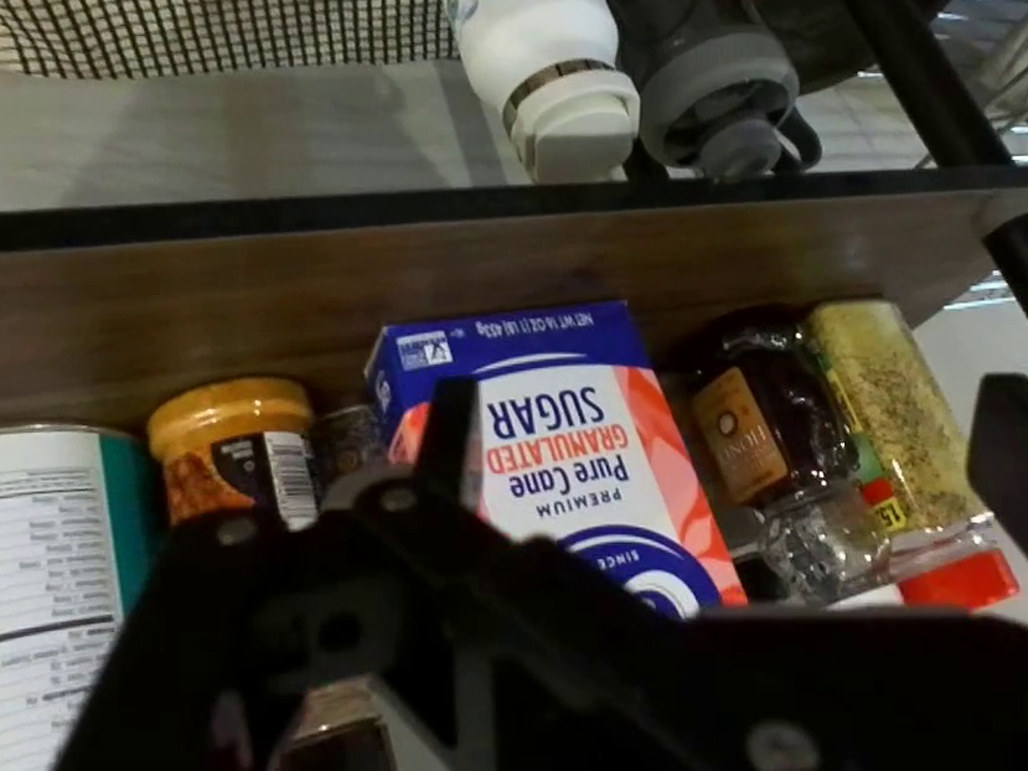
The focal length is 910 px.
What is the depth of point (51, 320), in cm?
23.9
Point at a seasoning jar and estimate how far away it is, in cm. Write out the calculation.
Location: (228, 431)
Opposite edges: (156, 457), (309, 451)
Apparent size = √((309 − 156)² + (457 − 451)²) = 153 px
Actual size ≈ 5.0 cm
Depth = focal length × actual size ÷ apparent size = 910 × 5.0 ÷ 153 = 29.7 cm
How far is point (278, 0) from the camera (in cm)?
57.1
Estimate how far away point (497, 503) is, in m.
0.29
